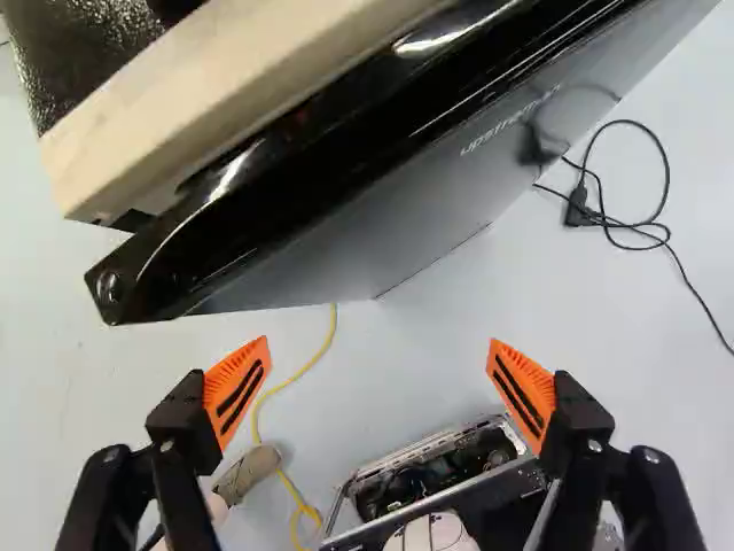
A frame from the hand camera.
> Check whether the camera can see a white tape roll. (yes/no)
no
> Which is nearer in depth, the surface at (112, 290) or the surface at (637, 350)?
the surface at (112, 290)
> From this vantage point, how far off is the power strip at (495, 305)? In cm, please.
no power strip visible
